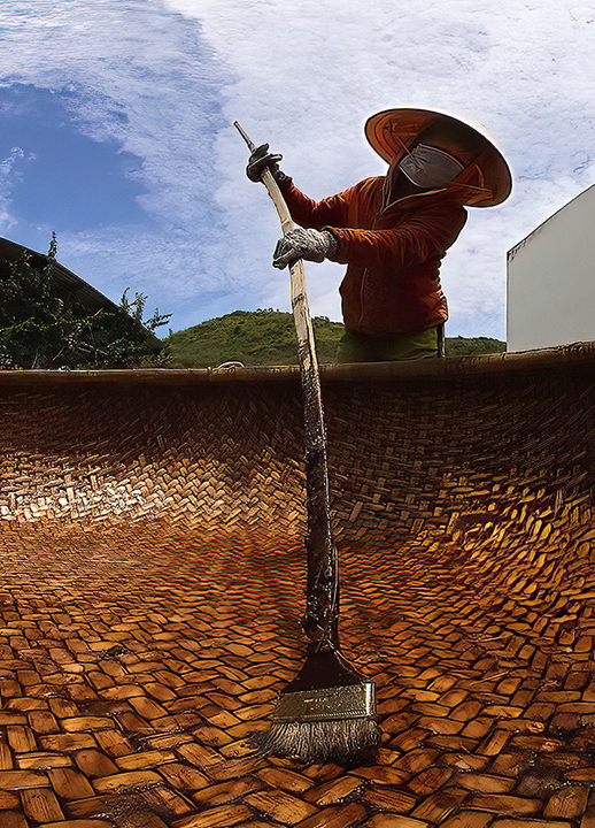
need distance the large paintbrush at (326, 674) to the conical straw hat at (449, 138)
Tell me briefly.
It's about 1.63 m.
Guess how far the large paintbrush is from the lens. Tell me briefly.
Maybe 1.19 m.
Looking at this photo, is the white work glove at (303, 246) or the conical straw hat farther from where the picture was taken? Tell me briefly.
The farther one is the conical straw hat.
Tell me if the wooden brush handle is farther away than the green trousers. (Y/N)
N
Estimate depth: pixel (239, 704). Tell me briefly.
Somewhere near 1.21 m.
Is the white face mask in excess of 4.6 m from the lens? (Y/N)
N
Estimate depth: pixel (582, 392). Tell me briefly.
Looks like 1.89 m.
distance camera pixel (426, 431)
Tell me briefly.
2.16 m or so.
